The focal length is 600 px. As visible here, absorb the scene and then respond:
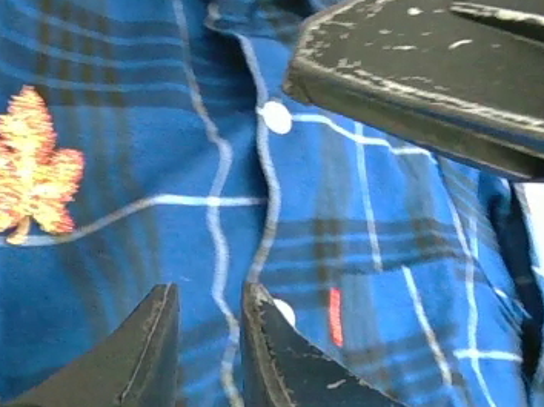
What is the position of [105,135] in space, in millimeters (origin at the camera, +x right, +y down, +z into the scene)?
(-54, -22, 190)

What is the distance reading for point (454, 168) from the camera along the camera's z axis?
1.335 ft

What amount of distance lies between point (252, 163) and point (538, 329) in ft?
0.90

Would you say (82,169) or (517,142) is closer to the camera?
(517,142)

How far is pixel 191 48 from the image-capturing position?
0.24 metres

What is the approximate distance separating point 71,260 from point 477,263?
29.9 centimetres

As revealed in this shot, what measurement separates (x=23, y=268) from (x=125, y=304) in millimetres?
32

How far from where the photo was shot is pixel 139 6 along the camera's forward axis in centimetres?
22.4

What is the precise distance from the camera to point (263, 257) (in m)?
0.23

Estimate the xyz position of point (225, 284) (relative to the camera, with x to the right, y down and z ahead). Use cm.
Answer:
(-1.8, 3.0, 22.0)

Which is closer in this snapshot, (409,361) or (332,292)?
(332,292)

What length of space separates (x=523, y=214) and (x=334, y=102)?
1.085 ft

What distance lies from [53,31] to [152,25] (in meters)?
0.05

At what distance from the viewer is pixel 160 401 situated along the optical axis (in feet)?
0.29

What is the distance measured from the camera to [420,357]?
1.025 ft

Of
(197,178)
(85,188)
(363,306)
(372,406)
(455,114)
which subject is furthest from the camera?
(363,306)

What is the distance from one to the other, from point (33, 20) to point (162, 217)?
0.07 meters

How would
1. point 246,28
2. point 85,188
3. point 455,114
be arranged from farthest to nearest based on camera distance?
point 246,28 > point 85,188 > point 455,114

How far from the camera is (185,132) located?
0.718ft

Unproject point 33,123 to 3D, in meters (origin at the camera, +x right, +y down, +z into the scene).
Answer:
(-0.071, -0.024, 0.173)

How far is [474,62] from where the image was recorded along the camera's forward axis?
0.14 metres

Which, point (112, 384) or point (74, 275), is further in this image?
point (74, 275)

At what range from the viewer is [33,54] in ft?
0.58
